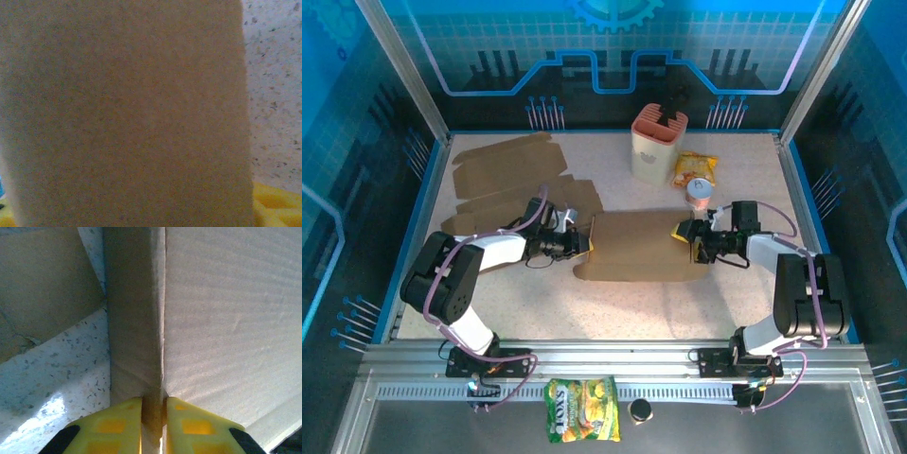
[INFO] point (59, 326)–point (93, 351) distance (mm): 25
[INFO] point (111, 444) range from camera (mm): 57
[INFO] point (22, 238) range from camera (mm): 76
